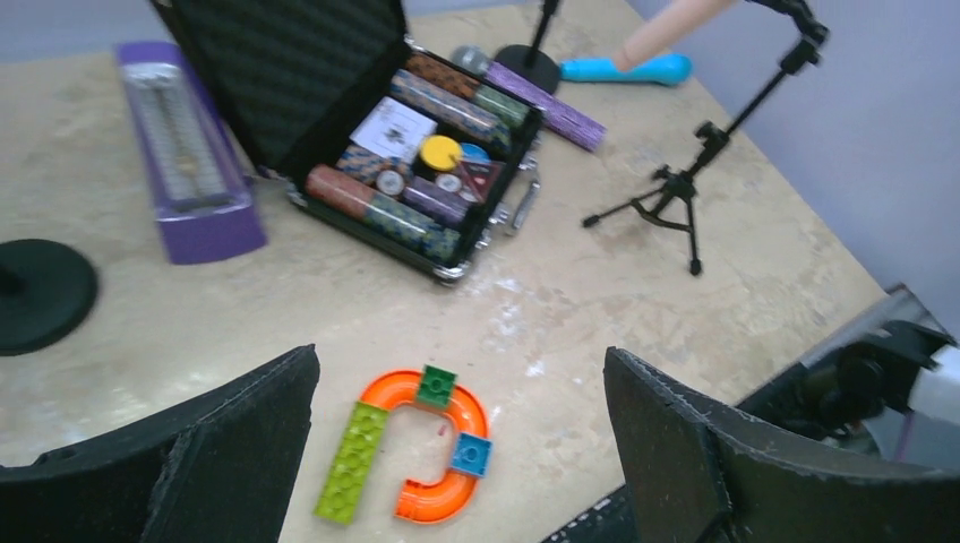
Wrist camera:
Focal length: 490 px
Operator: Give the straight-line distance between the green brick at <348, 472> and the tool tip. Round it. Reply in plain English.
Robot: The Euclidean distance from the gripper fingertips to the green brick at <348, 472> is 31 cm.
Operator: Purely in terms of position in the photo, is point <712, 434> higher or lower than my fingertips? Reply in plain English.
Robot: In the photo, point <712, 434> appears lower than the fingertips.
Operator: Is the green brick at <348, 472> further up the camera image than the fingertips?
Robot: No.
